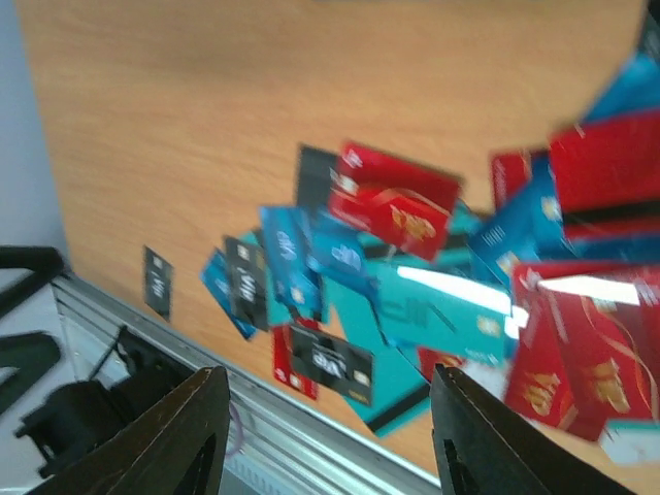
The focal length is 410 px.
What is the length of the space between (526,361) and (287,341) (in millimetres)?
203

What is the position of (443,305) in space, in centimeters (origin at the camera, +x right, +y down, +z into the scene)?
(7.4, 3.9, 25.7)

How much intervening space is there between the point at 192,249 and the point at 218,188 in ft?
0.278

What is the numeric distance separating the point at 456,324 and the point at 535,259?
0.215 feet

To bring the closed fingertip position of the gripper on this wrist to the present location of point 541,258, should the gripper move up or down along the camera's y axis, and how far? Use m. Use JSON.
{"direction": "up", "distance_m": 0.027}

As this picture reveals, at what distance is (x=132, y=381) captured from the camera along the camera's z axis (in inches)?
18.45

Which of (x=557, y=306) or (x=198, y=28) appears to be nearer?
(x=557, y=306)

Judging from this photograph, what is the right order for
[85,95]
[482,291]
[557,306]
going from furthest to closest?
1. [85,95]
2. [482,291]
3. [557,306]

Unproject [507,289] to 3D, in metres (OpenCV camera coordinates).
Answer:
(0.102, 0.025, 0.228)

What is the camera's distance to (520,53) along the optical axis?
0.199 meters

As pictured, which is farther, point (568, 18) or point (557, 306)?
point (557, 306)

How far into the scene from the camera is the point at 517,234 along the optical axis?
0.217 m

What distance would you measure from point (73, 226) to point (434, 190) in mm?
529

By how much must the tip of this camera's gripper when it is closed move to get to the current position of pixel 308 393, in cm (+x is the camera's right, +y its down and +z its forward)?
(-1.7, 10.3, 27.8)

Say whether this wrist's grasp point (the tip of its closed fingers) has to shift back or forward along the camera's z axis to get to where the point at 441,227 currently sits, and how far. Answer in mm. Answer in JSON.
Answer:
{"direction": "forward", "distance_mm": 149}

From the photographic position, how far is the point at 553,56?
192mm

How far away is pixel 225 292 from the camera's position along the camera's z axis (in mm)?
400

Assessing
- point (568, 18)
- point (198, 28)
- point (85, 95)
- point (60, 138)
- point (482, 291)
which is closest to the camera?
point (568, 18)

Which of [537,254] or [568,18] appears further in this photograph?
[537,254]

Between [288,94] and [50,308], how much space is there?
2.065 feet

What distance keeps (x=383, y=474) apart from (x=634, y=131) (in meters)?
0.313

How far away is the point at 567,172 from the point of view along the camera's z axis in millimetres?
196

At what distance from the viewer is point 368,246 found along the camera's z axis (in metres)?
0.282

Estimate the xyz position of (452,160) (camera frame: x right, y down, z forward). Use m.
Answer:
(0.073, -0.049, 0.235)

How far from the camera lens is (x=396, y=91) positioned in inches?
9.51

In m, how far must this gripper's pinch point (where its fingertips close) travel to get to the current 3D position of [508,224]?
0.164

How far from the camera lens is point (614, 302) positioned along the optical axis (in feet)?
0.652
